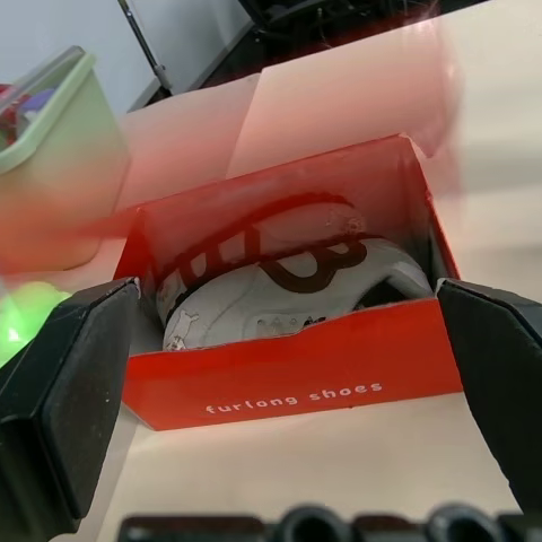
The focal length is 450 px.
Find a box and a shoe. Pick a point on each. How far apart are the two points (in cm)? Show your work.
Box: pixel (248, 383), depth ≈ 23.7 cm
Shoe: pixel (271, 298), depth ≈ 25.8 cm
Difference in the image plane ≈ 4.6 cm
Depth difference = 25.8 - 23.7 = 2.1 cm
Distance = √(difference in the image plane² + depth difference²) = √(4.6² + 2.1²) = 5.1 cm
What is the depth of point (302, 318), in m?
0.241
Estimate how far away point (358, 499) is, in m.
0.204
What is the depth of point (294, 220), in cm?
30.1
